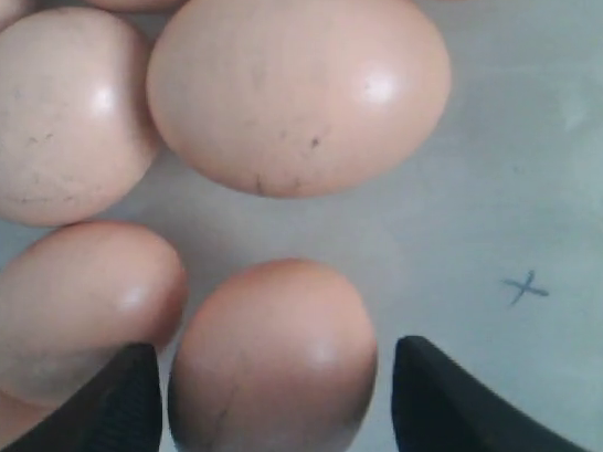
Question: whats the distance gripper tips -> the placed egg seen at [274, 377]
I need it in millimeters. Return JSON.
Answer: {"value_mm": 23}

